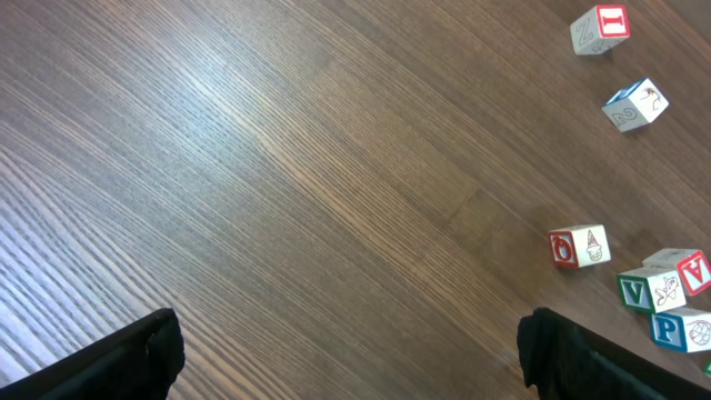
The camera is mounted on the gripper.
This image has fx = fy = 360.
As far as I can tell, the surface at <50, 61> is 26.7 cm from the camera.
The range from the camera to the surface at <150, 22> is 28.1 cm.
The estimated depth of the surface at <582, 236> from the camera is 28.6 cm.
The surface at <451, 358> lies at roughly 29.0 cm from the camera.
The camera depth at the surface at <488, 293> is 30.0 cm.
The distance from the camera to the surface at <91, 148> is 26.5 cm.
